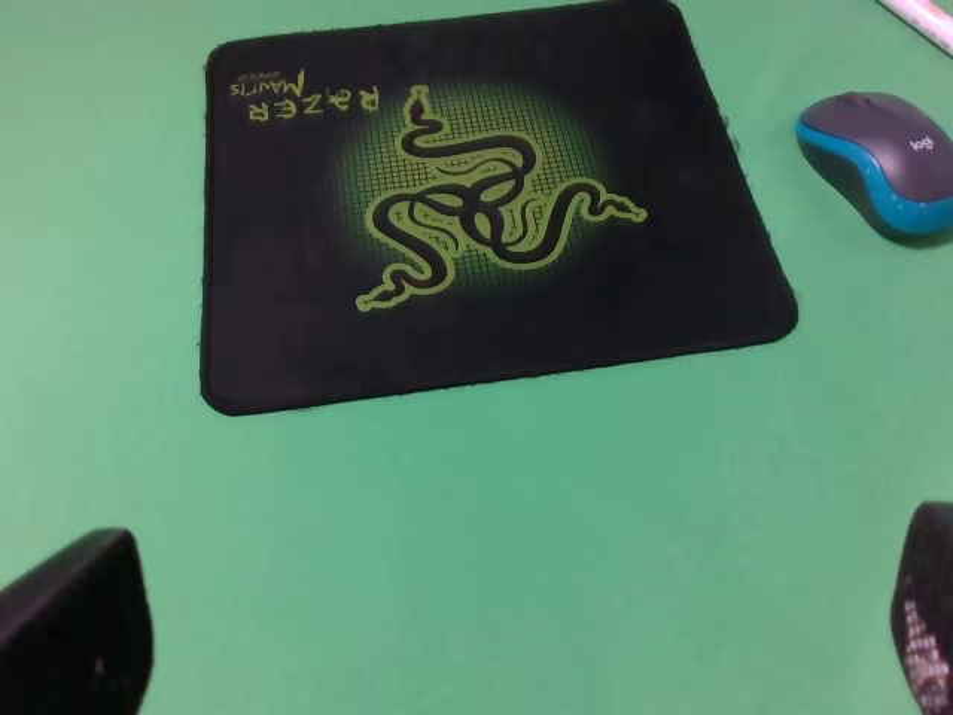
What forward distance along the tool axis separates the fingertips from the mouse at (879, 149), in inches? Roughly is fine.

13 in in the pointing direction.

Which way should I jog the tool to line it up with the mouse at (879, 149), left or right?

I'd say right.

